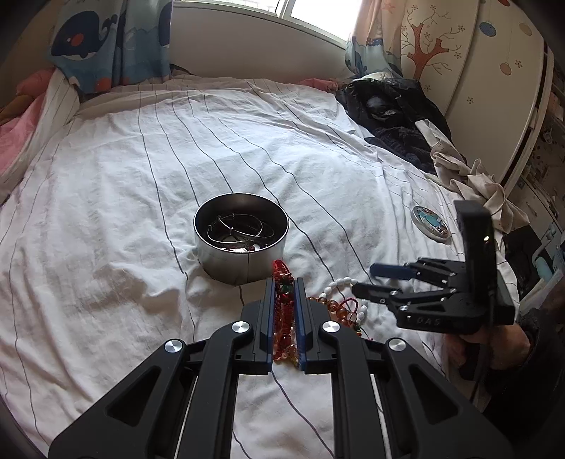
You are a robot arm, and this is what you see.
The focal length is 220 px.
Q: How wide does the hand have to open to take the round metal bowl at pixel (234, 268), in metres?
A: About 0.092 metres, judging by the image.
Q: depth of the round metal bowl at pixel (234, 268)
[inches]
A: Depth: 7.7 inches.
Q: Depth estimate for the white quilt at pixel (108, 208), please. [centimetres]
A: Its depth is about 20.6 centimetres.
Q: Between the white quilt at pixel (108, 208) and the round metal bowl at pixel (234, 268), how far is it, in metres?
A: Looks like 0.181 metres.
